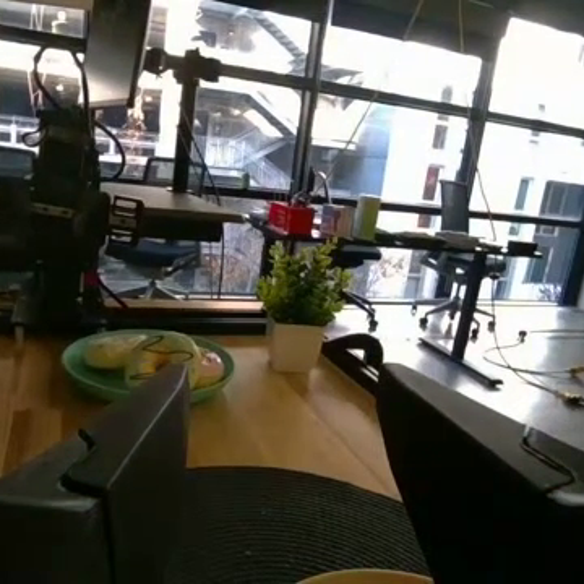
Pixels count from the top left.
[request] What's the fingertip-to-target distance if the target is the dark woven placemat @ [283, 526]? Use centimeters. Tell me briefly.
[reply] Roughly 31.9 cm.
